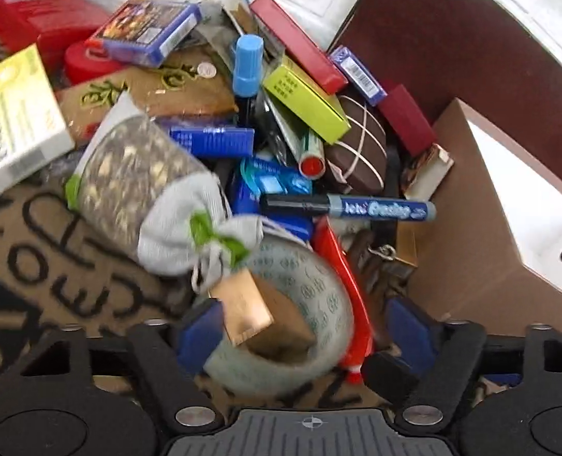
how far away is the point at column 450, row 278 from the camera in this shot 27.6 centimeters
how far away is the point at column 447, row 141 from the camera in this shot 37.1 centimeters
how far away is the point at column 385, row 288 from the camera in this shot 31.6 centimeters
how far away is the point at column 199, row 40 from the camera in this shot 30.5 centimeters
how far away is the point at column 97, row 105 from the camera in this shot 24.5 centimeters
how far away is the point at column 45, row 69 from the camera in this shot 27.1 centimeters
